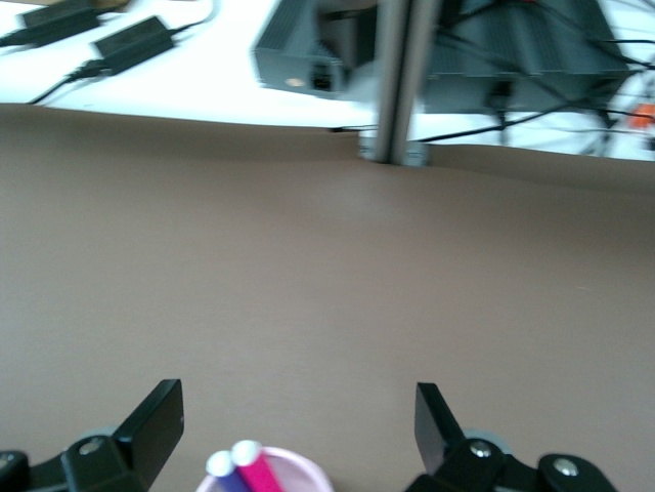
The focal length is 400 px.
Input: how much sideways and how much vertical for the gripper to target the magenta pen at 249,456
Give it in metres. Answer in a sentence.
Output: Aiming the tool tip at the magenta pen at 249,456 without moving forward requires 0.034 m to the left and 0.064 m down.
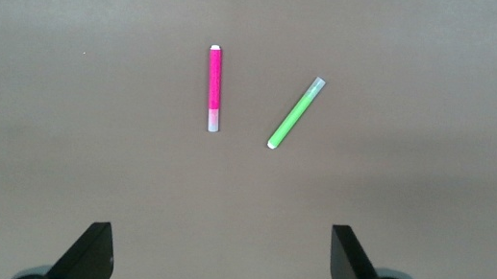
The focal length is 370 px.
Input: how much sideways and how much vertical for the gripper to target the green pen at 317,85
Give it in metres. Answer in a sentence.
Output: Aiming the tool tip at the green pen at 317,85 without moving forward requires 0.118 m to the right and 0.033 m up.
